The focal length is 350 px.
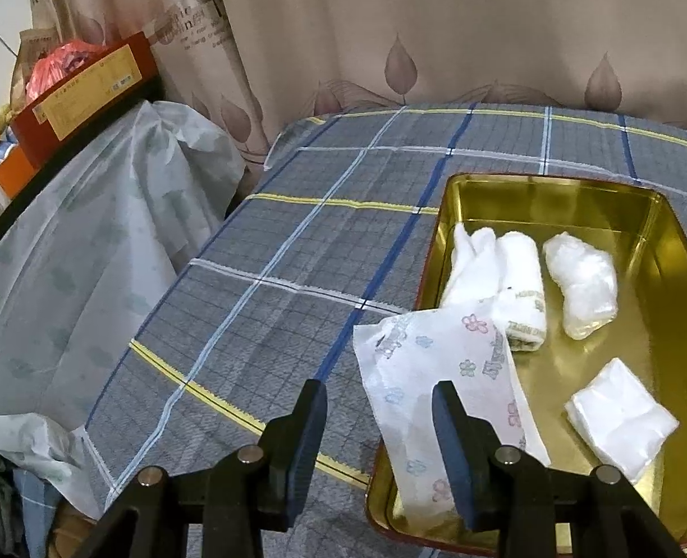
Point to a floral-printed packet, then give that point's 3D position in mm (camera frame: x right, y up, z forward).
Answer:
[445, 343], at (45, -29, 147)

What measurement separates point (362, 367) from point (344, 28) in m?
0.494

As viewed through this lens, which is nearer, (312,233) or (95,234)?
(312,233)

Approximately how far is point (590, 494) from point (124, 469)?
289 millimetres

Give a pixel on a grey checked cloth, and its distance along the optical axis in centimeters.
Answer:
(294, 268), 28.9 centimeters

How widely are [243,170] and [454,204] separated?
67.9 cm

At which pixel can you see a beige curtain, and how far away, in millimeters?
(440, 21), 340 millimeters

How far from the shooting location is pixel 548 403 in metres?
0.155

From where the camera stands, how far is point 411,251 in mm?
263

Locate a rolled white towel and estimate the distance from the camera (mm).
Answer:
(519, 296), 176 mm

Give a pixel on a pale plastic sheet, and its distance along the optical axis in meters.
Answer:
(81, 268), 0.543 meters

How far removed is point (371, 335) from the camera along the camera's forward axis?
0.487 ft

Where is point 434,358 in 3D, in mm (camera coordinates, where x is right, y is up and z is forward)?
(39, -34, 142)

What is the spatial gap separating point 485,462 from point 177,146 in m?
0.798

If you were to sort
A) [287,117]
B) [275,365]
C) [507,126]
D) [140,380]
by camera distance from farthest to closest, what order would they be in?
[287,117]
[507,126]
[140,380]
[275,365]

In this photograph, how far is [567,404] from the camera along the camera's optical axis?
0.139 metres

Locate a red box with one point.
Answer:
[81, 94]

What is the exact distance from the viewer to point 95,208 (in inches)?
21.70

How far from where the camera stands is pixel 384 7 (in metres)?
0.359

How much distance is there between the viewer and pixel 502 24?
0.989ft

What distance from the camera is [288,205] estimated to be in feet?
1.193

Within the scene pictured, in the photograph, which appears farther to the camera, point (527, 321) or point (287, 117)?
point (287, 117)

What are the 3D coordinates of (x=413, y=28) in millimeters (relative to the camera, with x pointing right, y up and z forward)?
(84, 339, 368)
